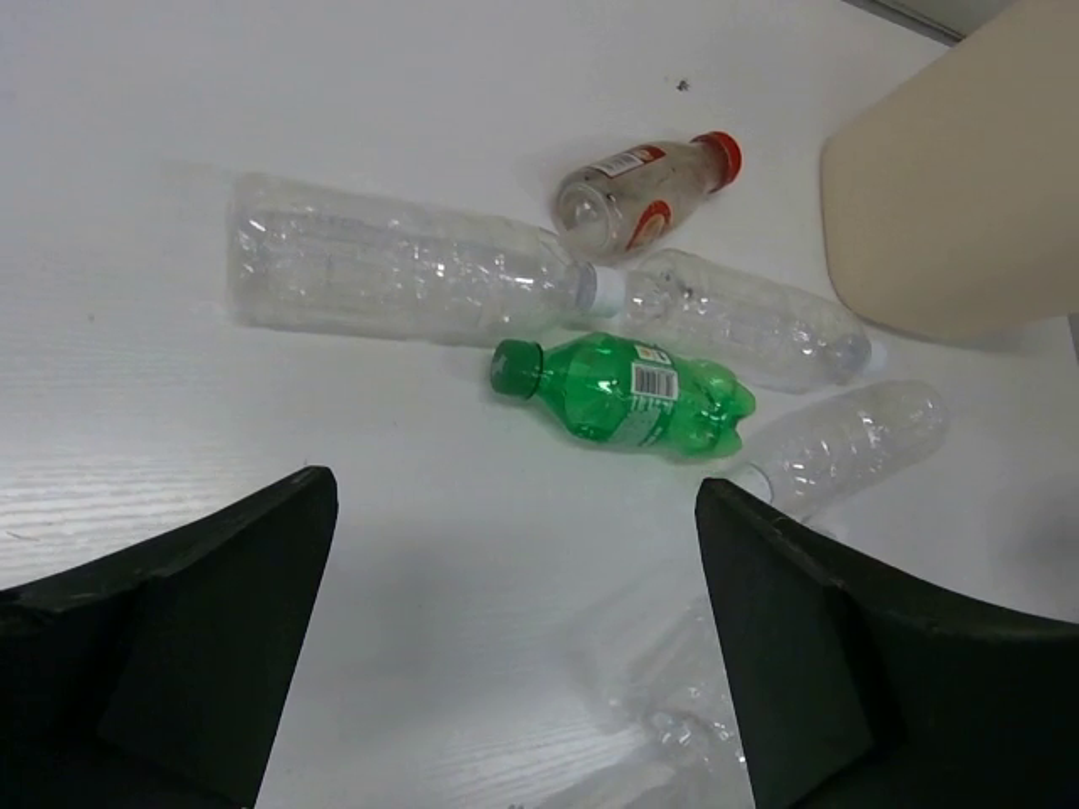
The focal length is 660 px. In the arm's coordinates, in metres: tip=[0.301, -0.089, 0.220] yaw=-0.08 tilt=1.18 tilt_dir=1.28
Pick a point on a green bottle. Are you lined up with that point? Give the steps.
Green bottle: at (619, 391)
Going straight down, the gripper lands at: (332, 533)
Offset right in the picture ≈ 0.132 m
Offset up in the picture ≈ 0.077 m
Picture right, in the arm's axes = (cos(yaw), sin(yaw)) = (cos(-0.08), sin(-0.08)) = (0.997, -0.080)
Picture up, in the arm's axes = (-sin(yaw), cos(yaw)) = (0.080, 0.997)
Move = offset right * picture right + offset up * picture up = 0.132 * (0.997, -0.080) + 0.077 * (0.080, 0.997) = (0.138, 0.066) m
Goal = tip + move = (0.301, -0.089) + (0.138, 0.066) = (0.439, -0.023) m
Distance to move = sqrt(0.138^2 + 0.066^2) = 0.153 m
Lined up (within 0.02 m)? 0.153 >= 0.02, so no
